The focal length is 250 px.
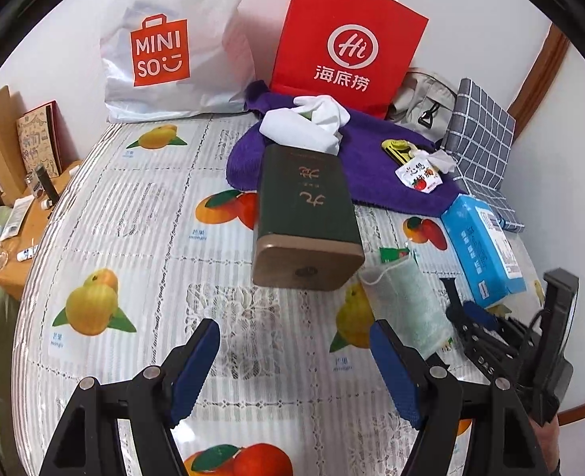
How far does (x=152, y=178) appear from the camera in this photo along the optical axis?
0.247m

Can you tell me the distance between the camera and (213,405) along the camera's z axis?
0.139m

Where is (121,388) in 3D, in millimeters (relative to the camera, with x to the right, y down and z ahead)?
(-60, 50, 58)

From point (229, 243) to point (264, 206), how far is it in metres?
0.065

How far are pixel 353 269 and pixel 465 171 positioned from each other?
448mm

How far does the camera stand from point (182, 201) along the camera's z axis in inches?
9.39

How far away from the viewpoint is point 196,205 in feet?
0.787

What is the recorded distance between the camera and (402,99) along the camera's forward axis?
409 millimetres

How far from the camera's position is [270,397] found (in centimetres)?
15.2

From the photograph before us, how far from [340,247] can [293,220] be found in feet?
0.125

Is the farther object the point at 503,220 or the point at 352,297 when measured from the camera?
the point at 503,220

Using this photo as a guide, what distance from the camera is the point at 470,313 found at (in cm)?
22.8

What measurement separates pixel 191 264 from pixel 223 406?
0.396 feet

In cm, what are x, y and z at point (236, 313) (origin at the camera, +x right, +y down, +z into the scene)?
(-4.5, 5.9, 18.6)

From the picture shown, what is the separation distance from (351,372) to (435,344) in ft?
0.305

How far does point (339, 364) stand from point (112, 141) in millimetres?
408

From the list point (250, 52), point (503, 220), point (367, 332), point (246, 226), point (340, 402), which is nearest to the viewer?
point (340, 402)

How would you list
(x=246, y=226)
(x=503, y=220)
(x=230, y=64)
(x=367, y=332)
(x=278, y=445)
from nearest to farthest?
(x=278, y=445) → (x=367, y=332) → (x=246, y=226) → (x=230, y=64) → (x=503, y=220)

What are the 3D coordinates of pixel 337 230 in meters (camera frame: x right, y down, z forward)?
(0.032, -0.005, 0.177)

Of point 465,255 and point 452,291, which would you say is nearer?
point 452,291

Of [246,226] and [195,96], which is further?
[195,96]

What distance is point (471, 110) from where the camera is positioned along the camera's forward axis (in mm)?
334

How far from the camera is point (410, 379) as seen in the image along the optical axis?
0.065m
